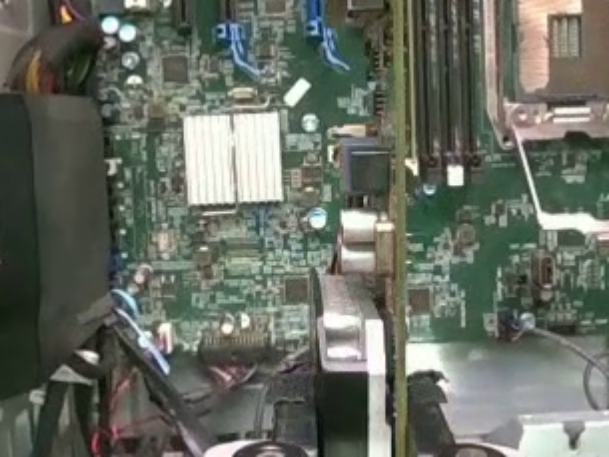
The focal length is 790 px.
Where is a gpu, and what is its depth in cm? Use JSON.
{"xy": [352, 374], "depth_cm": 13.2}
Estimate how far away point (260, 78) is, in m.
0.367
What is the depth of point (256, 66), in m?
0.367
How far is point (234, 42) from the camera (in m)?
0.353
